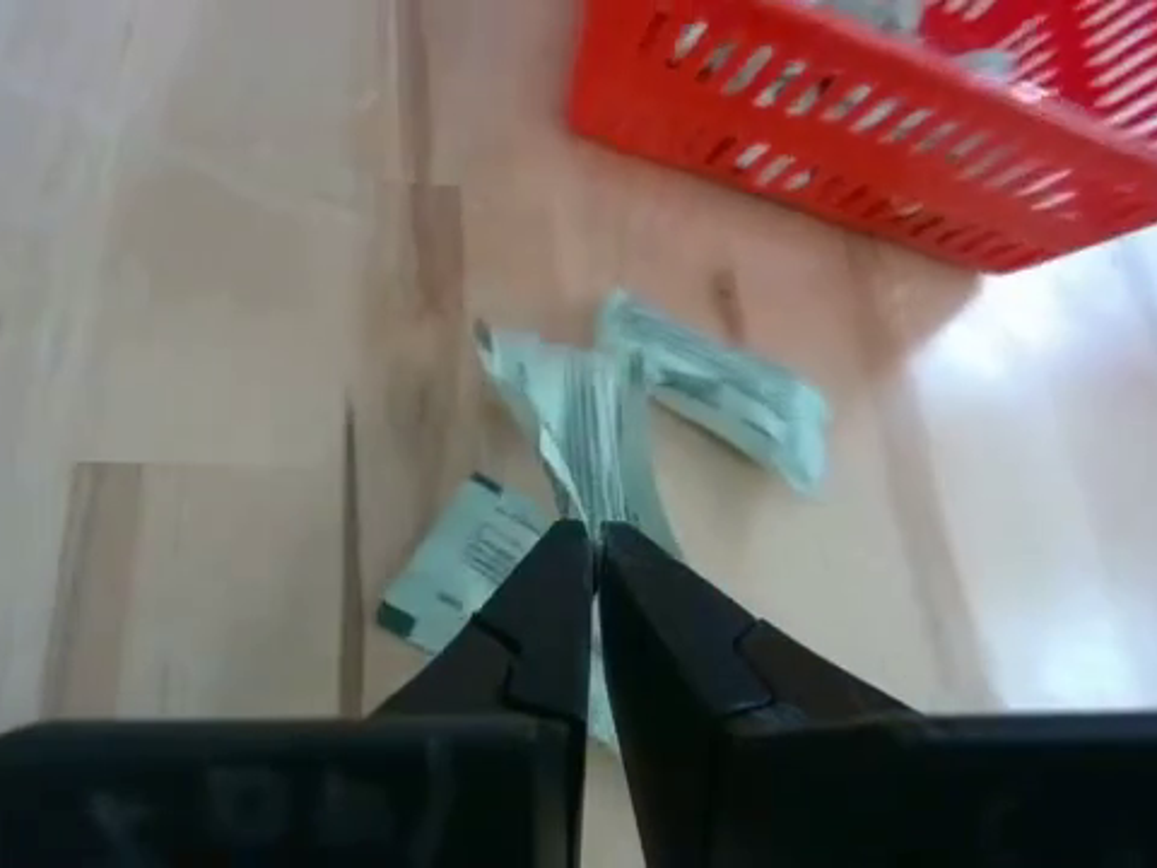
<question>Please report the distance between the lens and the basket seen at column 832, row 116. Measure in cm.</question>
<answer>Around 15.7 centimeters.</answer>
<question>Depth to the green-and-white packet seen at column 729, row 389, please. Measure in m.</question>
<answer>Around 0.157 meters.</answer>
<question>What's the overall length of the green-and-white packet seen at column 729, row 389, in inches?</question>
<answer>Around 2.2 inches.</answer>
